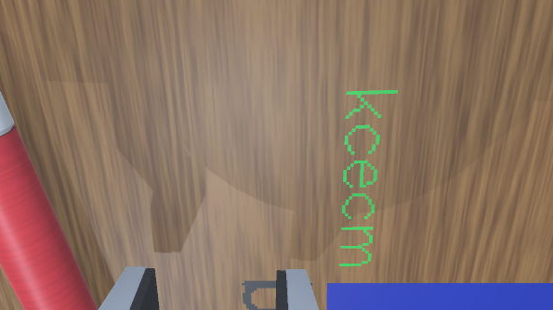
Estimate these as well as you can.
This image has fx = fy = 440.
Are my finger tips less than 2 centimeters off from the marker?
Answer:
no
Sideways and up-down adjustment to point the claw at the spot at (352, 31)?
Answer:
right: 2.6 centimeters / up: 5.2 centimeters
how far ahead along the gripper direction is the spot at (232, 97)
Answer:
about 1.0 centimeters
